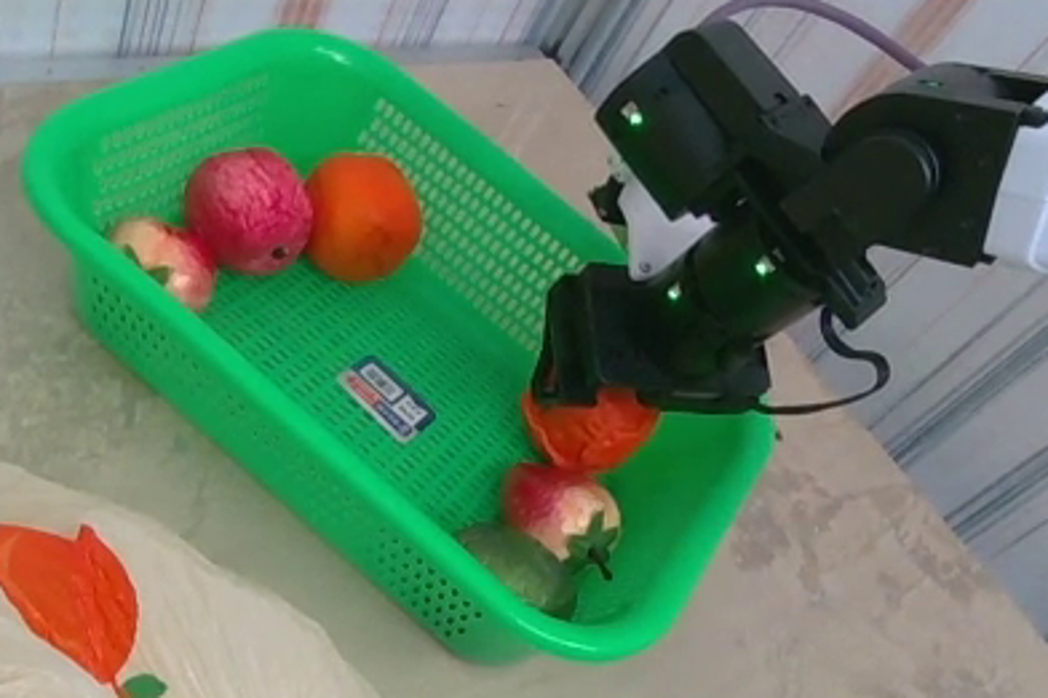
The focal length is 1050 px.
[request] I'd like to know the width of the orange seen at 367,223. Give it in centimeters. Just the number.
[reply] 6.3
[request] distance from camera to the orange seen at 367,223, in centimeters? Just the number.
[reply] 59.5
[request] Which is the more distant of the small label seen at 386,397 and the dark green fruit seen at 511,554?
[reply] small label
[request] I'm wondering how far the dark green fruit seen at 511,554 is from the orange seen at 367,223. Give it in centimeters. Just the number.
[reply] 21.5
